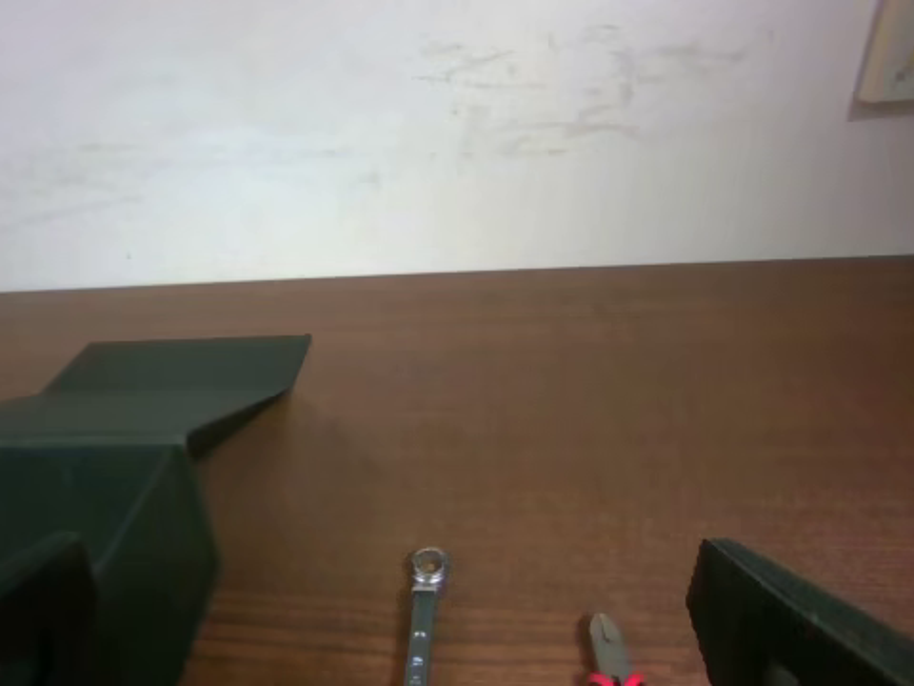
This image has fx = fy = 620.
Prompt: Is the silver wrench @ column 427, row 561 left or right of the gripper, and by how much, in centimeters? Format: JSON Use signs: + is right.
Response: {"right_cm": 1.9}

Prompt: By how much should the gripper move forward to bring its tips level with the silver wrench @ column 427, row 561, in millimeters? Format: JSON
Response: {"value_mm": 180}

